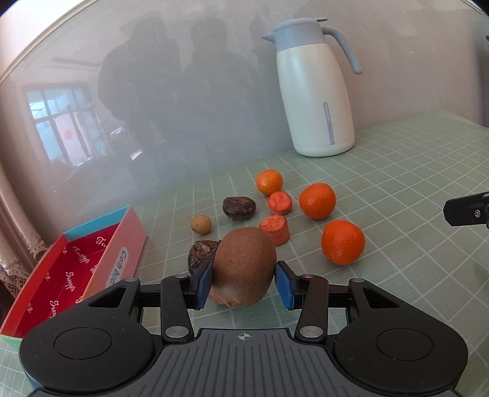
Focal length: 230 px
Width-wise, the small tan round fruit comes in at 2.9 centimetres.
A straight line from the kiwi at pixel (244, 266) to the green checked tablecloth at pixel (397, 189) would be 25.2 centimetres long.
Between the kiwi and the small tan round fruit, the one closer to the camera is the kiwi.
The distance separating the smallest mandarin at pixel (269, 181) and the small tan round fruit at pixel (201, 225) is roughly 11.5 centimetres.
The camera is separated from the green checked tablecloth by 26.0 centimetres.
